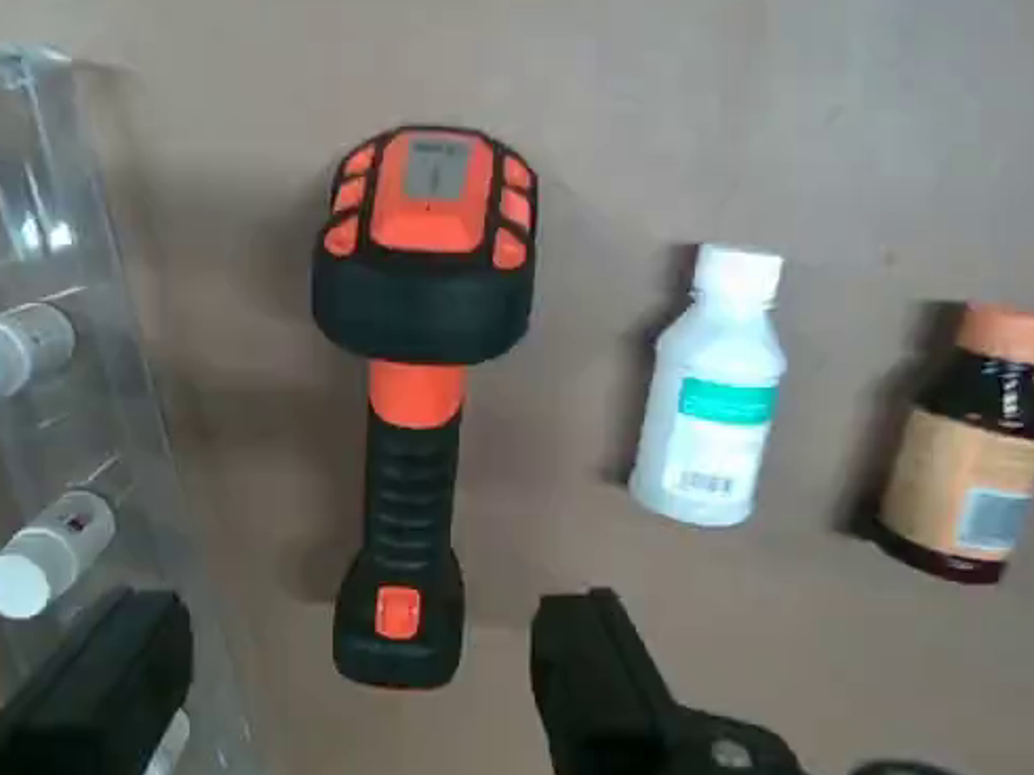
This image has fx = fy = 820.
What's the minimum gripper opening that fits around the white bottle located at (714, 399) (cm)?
about 4.1 cm

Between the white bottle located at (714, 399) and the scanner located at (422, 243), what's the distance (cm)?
about 12.2 cm

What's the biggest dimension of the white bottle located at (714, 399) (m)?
about 0.099 m

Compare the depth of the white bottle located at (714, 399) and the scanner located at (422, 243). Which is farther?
the white bottle

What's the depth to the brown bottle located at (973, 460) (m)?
about 0.286 m

